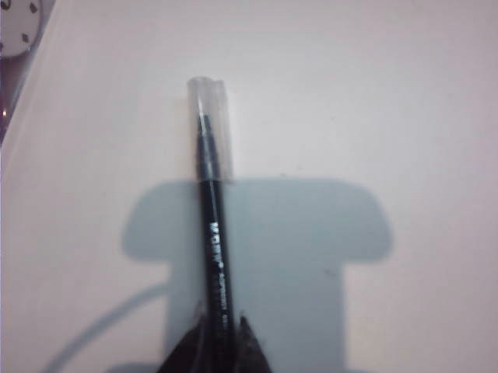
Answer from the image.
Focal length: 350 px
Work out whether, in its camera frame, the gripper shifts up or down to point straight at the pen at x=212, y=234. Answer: Looks like up.
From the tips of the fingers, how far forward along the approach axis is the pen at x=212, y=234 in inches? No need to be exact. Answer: Roughly 1 inch ahead of the tips.
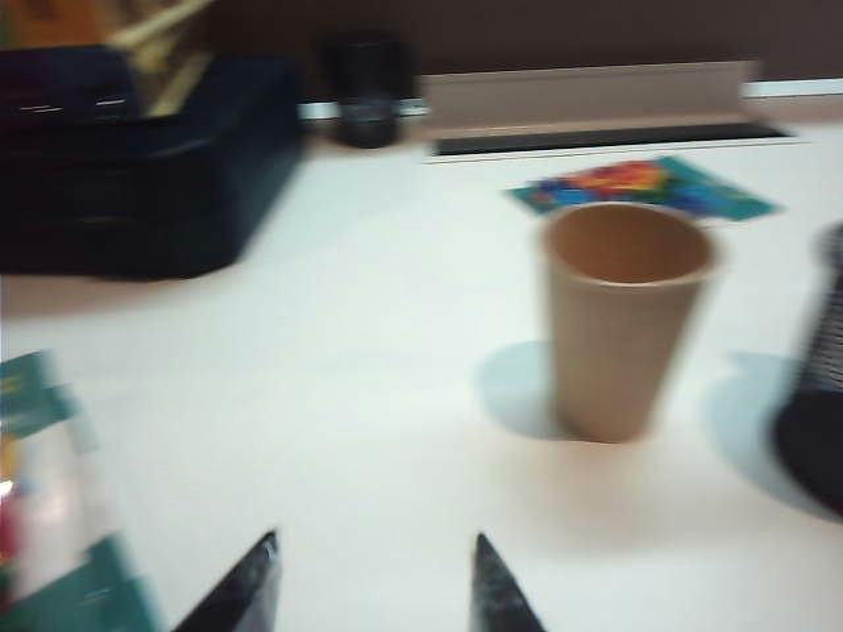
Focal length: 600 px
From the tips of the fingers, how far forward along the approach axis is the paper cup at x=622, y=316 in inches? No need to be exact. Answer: Roughly 5 inches ahead of the tips.
